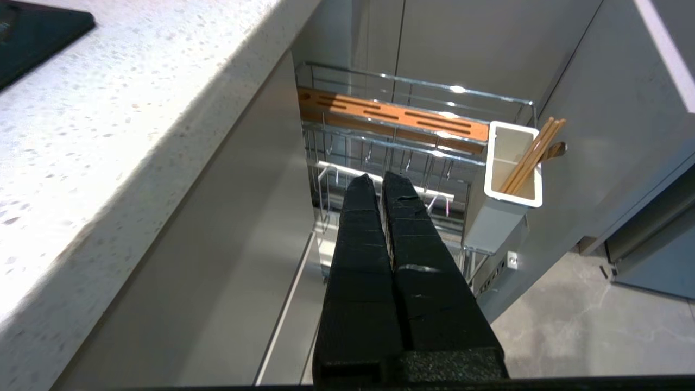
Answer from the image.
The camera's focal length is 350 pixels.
lens-to-surface at x=421, y=114 distance - 0.59 m
the surface at x=294, y=228 camera range - 0.49 m
the surface at x=314, y=82 camera depth - 0.69 m
additional distance the surface at x=202, y=279 beyond the surface at x=93, y=203 - 0.13 m
the surface at x=535, y=165 distance to camera - 0.51 m
distance from the surface at x=577, y=33 to the surface at x=535, y=165 - 0.27 m
the surface at x=577, y=33 camera range - 0.59 m
estimated 3D distance, the surface at x=202, y=279 to the surface at x=294, y=228 - 0.23 m
